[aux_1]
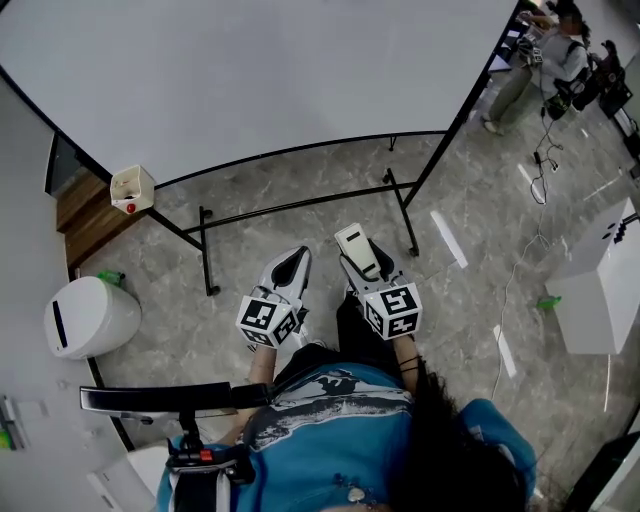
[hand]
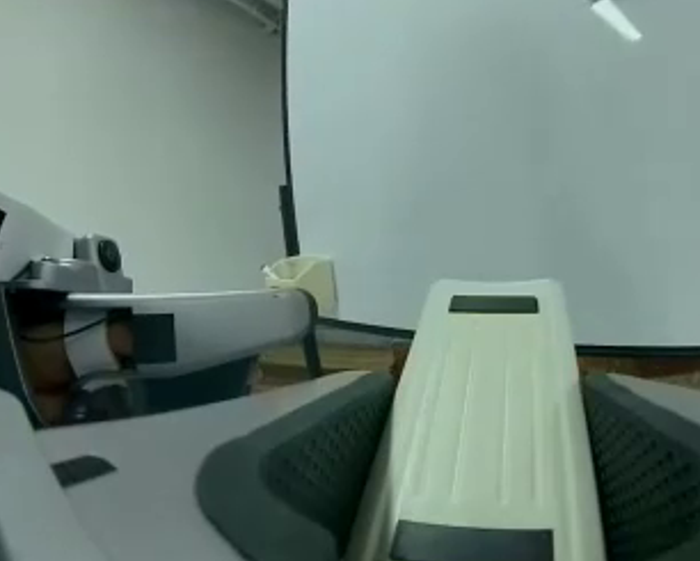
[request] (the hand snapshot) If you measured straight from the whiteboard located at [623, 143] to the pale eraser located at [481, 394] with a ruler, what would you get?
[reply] 436mm or so.
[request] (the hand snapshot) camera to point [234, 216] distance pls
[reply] It's roughly 2475mm from the lens.
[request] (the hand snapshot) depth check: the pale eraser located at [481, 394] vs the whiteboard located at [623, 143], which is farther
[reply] The whiteboard lies farther out.
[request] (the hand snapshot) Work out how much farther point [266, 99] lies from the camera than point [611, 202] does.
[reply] Close to 2173mm.
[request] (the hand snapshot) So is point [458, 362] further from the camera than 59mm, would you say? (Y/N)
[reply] Y.
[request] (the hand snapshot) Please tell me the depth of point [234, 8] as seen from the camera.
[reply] Estimated at 2080mm.
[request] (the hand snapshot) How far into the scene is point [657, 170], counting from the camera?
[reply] Close to 301mm.
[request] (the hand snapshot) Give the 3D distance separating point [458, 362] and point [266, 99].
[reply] roughly 2872mm
